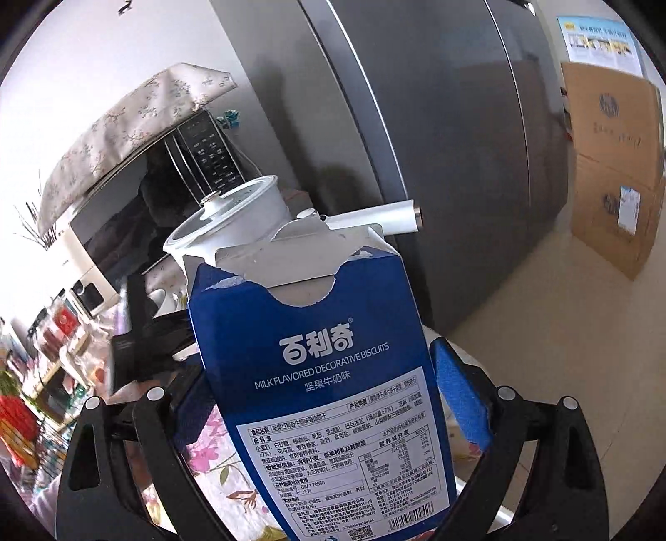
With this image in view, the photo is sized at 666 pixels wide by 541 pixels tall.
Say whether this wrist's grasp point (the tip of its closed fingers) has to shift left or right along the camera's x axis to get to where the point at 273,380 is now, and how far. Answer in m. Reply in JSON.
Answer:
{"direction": "left", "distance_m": 0.023}

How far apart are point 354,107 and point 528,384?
0.614 m

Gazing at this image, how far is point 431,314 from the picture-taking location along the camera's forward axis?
0.481m

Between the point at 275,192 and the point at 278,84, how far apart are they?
0.326 metres

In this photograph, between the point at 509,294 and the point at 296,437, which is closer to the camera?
the point at 296,437

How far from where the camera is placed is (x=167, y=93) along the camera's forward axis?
0.348 metres

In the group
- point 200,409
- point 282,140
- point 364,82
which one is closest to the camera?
point 200,409

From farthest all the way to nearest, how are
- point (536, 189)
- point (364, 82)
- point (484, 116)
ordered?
point (536, 189) → point (484, 116) → point (364, 82)

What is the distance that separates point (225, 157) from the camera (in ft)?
1.596

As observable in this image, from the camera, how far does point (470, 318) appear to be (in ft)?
1.909

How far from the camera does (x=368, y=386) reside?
9.2 cm

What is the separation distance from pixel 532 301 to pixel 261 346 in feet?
2.320

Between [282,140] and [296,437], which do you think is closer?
[296,437]

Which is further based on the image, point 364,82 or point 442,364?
point 364,82

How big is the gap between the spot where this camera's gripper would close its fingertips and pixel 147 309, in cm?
19.3

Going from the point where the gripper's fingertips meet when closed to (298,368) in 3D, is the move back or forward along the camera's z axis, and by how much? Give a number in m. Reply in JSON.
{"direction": "back", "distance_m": 0.040}

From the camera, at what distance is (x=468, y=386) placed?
7.4cm

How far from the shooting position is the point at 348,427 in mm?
87

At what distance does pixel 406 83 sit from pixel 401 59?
38 mm

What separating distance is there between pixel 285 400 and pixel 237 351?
0.026 metres

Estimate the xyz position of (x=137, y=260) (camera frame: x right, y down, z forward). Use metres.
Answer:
(-0.474, -0.027, 0.491)

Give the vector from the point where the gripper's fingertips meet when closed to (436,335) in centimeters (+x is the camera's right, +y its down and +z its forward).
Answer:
(11.5, 3.5, 13.9)

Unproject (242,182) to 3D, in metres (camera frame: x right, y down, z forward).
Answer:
(-0.203, -0.200, 0.526)

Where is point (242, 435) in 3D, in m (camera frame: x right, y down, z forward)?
(-0.035, 0.063, 0.079)

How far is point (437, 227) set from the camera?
38.6 centimetres

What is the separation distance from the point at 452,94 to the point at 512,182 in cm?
26.8

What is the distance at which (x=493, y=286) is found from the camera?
21.98 inches
